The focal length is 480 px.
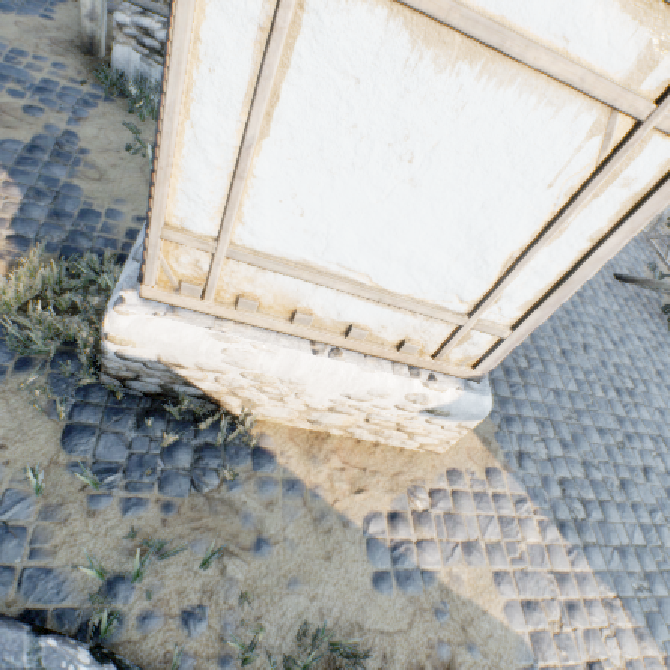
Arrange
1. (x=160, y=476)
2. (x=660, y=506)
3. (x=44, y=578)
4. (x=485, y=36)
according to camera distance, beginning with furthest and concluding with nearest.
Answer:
(x=660, y=506), (x=160, y=476), (x=44, y=578), (x=485, y=36)

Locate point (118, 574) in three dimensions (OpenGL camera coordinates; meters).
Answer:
(-1.50, -1.66, -3.39)

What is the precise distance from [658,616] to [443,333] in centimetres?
380

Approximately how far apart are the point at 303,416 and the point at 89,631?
2.18 m

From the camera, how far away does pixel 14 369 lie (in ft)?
13.1

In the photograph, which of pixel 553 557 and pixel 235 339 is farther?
pixel 553 557

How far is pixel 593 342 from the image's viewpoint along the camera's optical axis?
7.49 metres

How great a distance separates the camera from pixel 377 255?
335 cm

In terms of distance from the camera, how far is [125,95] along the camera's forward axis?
690 cm

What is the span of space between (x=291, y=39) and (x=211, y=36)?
384 millimetres

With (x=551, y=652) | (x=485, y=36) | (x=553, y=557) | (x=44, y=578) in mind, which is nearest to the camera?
(x=485, y=36)

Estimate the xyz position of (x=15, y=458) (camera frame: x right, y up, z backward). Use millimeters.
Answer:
(-2338, -905, -3605)

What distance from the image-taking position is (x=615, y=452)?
6073 millimetres

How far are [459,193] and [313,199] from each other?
0.91 metres

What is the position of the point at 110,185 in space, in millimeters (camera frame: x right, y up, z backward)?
(-2607, 1740, -5689)

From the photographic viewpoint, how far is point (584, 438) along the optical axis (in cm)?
602

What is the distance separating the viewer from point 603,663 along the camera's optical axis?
14.0ft

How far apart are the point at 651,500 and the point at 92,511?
609 centimetres

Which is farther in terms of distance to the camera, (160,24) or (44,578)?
(160,24)

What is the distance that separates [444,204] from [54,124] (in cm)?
536

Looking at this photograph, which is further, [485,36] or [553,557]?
[553,557]

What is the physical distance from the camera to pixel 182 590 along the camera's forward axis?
3.47 m

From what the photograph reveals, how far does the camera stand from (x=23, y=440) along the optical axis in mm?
3697
